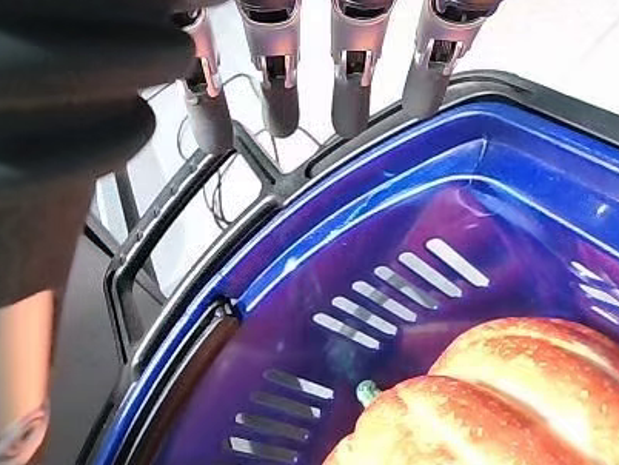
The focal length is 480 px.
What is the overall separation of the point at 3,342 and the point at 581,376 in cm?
19.3

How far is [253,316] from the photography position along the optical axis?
24.9 cm

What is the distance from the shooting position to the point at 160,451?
0.248 metres

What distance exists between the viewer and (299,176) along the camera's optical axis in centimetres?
23.4

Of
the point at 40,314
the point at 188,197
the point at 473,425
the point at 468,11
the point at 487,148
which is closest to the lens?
the point at 40,314

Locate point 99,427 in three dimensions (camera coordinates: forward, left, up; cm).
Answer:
(25.3, 11.0, -10.2)

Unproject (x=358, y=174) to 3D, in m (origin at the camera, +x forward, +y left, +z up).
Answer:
(0.224, -0.022, 0.026)

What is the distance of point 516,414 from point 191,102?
15.6cm

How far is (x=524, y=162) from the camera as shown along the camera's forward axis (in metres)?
0.214

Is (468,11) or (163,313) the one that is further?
(163,313)

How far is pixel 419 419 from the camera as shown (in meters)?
0.180

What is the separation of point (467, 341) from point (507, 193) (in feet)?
0.242

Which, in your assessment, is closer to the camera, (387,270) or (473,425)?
(473,425)

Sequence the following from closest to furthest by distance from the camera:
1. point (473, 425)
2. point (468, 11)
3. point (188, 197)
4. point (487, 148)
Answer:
point (468, 11)
point (473, 425)
point (487, 148)
point (188, 197)

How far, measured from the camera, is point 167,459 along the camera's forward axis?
255 millimetres

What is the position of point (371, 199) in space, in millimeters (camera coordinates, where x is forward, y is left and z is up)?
(233, -30, 16)

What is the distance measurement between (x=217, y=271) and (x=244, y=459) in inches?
5.14

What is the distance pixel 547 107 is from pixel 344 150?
86 millimetres

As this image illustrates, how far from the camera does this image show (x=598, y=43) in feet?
2.025

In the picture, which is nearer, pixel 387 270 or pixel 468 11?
pixel 468 11

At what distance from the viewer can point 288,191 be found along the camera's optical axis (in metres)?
0.234

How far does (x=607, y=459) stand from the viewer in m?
0.164

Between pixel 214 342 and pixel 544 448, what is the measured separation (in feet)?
0.498
